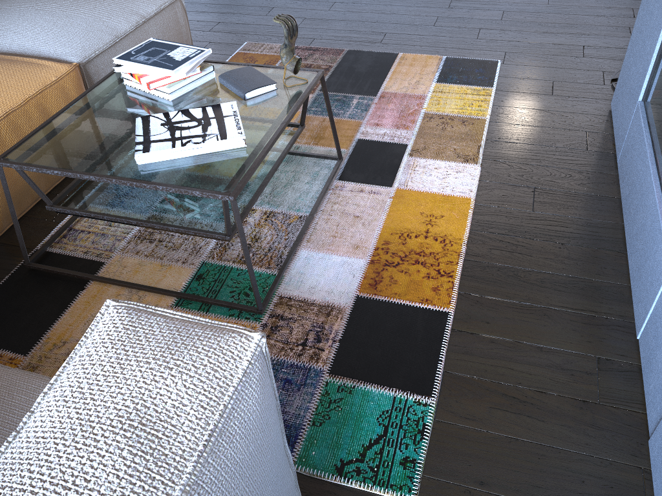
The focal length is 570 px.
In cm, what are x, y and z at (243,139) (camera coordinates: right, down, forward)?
(-25, -32, 162)

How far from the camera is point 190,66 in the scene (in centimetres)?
187

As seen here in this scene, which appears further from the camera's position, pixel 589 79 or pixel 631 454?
pixel 589 79

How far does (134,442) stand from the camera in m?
0.67

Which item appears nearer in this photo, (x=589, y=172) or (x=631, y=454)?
(x=631, y=454)

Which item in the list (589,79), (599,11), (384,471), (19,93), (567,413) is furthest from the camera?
(599,11)

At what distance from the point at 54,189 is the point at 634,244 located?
81.8 inches

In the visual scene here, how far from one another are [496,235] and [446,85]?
3.60ft

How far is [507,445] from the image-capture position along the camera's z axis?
4.42ft

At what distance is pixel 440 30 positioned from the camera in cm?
326

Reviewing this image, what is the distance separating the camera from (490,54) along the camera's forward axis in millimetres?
2981

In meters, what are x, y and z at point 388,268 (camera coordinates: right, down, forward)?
(0.18, 0.05, 1.80)

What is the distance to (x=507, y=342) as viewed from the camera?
158 centimetres

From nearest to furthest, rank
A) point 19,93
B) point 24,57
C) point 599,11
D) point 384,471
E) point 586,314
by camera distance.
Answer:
point 384,471
point 586,314
point 19,93
point 24,57
point 599,11

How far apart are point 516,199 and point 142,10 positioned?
1932 mm

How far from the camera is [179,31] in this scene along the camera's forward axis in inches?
115

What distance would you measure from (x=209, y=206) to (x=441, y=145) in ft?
3.40

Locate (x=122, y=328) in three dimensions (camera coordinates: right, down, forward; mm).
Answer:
(-296, 109, 813)

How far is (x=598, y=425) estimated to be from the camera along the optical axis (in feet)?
4.51

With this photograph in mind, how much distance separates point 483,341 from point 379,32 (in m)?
2.27

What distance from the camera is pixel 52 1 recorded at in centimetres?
271

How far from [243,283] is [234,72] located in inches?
28.7

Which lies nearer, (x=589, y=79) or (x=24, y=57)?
(x=24, y=57)
